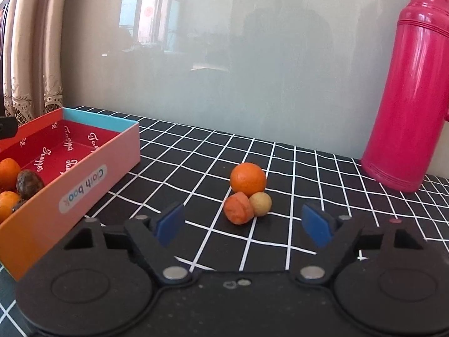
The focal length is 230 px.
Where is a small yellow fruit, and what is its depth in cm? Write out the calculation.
Position in the image: (261, 204)
Edge pixels: (257, 192), (266, 214)
Size in the image = √((266 − 257)² + (214 − 192)²) = 24 px
Actual size ≈ 2.5 cm
Distance from the camera = focal length × actual size ÷ size in the image = 230 × 2.5 ÷ 24 = 24.0 cm
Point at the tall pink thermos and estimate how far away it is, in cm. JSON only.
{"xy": [413, 88], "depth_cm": 29.0}
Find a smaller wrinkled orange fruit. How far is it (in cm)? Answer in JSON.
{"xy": [238, 208], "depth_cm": 22.2}
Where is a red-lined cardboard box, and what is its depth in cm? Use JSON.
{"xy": [103, 170], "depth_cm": 21.8}
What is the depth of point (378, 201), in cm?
30.0
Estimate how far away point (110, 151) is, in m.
0.227
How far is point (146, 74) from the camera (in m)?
0.475
